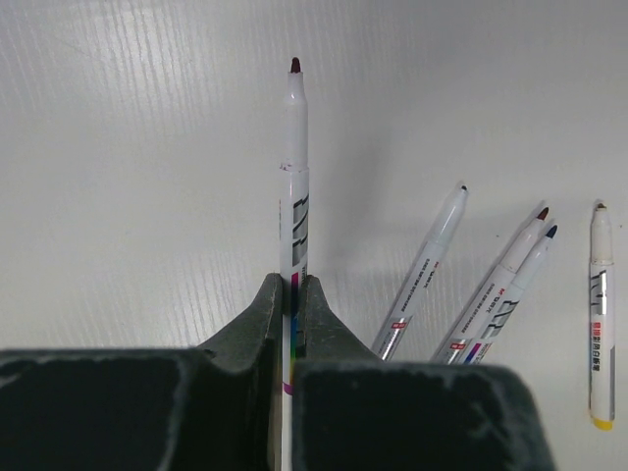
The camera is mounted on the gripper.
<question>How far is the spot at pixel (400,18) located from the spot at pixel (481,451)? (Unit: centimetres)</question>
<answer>18.6 centimetres</answer>
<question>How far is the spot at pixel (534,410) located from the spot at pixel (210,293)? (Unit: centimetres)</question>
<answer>18.8 centimetres</answer>
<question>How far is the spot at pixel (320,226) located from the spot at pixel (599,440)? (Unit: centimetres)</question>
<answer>21.0 centimetres</answer>
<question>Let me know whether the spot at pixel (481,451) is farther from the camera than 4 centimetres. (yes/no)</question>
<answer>no</answer>
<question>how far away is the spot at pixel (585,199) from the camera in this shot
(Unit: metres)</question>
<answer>0.191 metres</answer>
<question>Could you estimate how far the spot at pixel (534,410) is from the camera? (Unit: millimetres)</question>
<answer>32 millimetres</answer>
